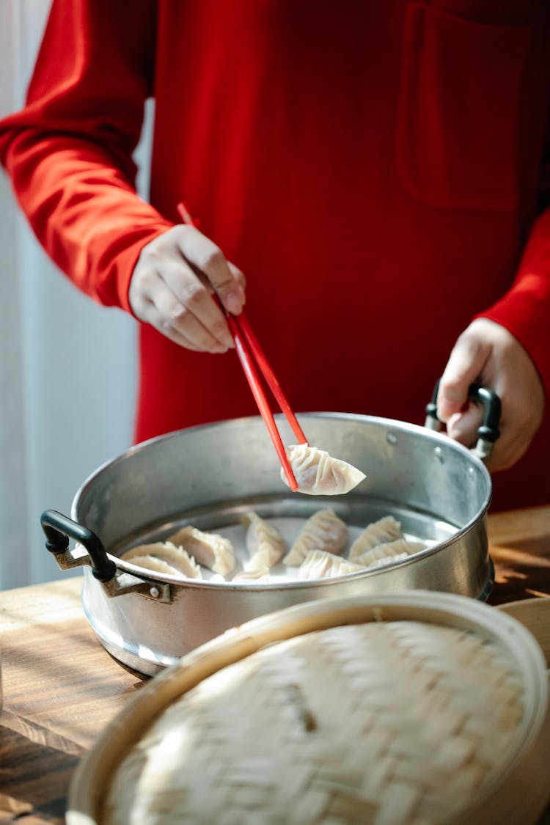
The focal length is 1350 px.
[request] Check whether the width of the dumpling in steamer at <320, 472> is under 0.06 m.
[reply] yes
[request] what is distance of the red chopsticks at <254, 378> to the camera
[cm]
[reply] ~97.6 cm
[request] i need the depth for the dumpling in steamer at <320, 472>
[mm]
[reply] ~933 mm
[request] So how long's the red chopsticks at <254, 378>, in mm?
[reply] ~225 mm
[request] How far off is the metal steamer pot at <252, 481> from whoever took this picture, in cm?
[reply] ~109.4 cm
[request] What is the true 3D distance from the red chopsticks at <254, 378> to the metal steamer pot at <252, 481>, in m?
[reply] ~0.143 m
